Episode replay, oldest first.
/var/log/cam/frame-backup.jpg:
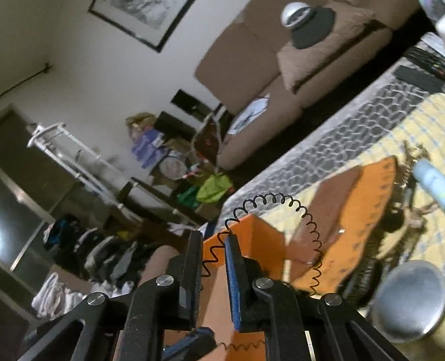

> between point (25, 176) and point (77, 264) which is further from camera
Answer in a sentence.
Of the pair point (25, 176) and point (77, 264), the one farther out is point (25, 176).
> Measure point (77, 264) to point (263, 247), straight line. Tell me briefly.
The distance of point (77, 264) from point (263, 247) is about 128.0 centimetres.
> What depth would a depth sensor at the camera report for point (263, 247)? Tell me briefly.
The z-distance from the camera to point (263, 247) is 38.1 centimetres.
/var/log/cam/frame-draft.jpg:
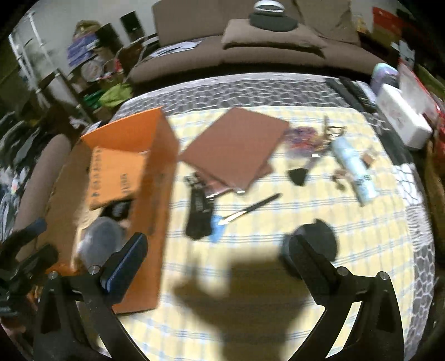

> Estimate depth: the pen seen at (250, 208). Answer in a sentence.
In camera coordinates, the pen seen at (250, 208) has a depth of 23.4 centimetres.
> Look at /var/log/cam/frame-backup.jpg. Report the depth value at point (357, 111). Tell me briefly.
The distance from the camera to point (357, 111) is 46.8 centimetres.
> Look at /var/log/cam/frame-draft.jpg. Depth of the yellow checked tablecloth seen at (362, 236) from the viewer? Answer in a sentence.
The camera's distance to the yellow checked tablecloth seen at (362, 236) comes out to 17.5 centimetres.
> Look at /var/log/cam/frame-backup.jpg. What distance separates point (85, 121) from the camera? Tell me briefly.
Point (85, 121) lies at roughly 202.1 centimetres from the camera.
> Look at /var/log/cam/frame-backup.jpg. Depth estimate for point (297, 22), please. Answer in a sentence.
Judging by eye, point (297, 22) is 77.6 centimetres from the camera.
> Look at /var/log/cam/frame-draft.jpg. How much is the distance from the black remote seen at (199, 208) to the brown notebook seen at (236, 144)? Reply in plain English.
Straight-line distance, the black remote seen at (199, 208) to the brown notebook seen at (236, 144): 12.3 centimetres.
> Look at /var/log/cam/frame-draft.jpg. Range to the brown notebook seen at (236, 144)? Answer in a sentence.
Judging by eye, the brown notebook seen at (236, 144) is 28.2 centimetres from the camera.
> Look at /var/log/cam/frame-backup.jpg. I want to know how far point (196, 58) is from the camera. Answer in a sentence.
Seen from the camera, point (196, 58) lies at a depth of 169.0 centimetres.
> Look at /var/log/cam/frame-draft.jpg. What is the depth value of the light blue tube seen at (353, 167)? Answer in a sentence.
The camera is separated from the light blue tube seen at (353, 167) by 20.5 centimetres.
